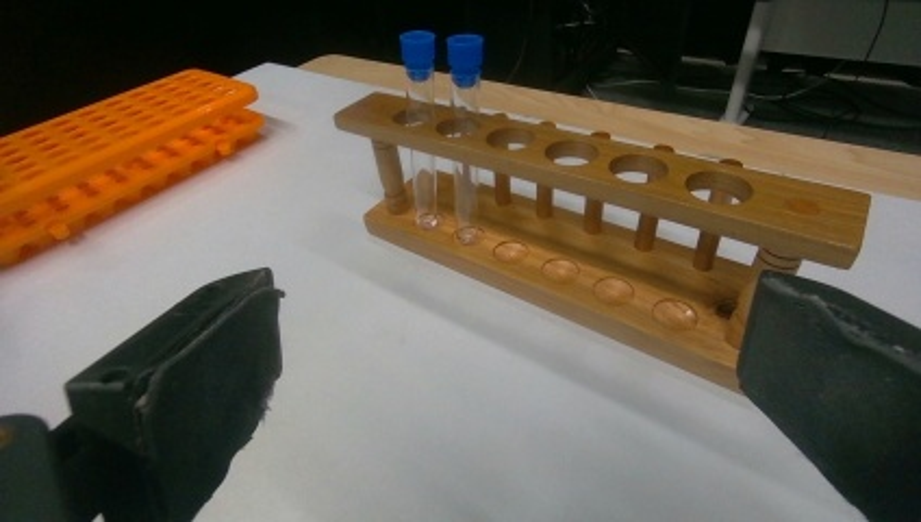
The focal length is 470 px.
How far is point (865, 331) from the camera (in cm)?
6.4
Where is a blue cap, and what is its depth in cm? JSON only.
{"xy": [465, 44], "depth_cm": 20.4}
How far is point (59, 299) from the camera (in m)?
0.304
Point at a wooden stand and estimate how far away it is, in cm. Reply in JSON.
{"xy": [648, 288], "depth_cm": 23.5}
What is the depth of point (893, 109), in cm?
151.3
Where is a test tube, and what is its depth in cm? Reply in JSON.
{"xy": [418, 40], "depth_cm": 21.9}
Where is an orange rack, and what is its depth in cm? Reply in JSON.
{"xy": [96, 157], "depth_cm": 34.9}
